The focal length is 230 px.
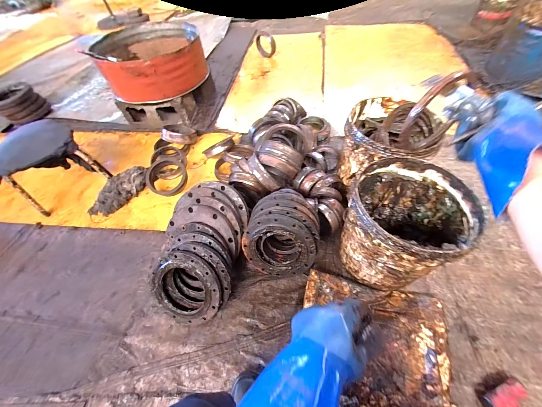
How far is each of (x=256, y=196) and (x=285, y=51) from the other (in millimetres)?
1292

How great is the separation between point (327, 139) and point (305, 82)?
544 mm

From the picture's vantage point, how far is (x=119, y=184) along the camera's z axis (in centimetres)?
99.2

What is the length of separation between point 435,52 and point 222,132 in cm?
149.0

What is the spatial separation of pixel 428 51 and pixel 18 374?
252.4 cm

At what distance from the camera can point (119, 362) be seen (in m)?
0.69

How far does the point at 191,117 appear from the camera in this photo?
1217mm

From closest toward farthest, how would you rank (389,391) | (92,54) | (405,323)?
1. (389,391)
2. (405,323)
3. (92,54)

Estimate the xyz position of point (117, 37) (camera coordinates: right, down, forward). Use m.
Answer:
(-0.757, -0.815, 1.122)

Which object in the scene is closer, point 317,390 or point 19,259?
point 317,390

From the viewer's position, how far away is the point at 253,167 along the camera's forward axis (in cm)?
85.2

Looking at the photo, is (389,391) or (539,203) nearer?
(539,203)

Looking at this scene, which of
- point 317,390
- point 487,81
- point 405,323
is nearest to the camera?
point 317,390

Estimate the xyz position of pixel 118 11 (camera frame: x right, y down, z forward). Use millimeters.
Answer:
(-1321, -1668, 1980)

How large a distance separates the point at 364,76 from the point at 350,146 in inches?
37.30

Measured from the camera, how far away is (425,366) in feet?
1.96

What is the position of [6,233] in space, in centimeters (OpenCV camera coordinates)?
(-117.2, 13.1, 100.8)

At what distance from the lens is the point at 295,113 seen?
3.695 feet

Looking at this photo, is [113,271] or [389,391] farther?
[113,271]

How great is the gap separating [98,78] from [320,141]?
157.5cm

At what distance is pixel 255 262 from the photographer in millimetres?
790

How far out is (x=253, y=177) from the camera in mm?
863

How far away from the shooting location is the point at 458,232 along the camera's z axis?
1.949 feet
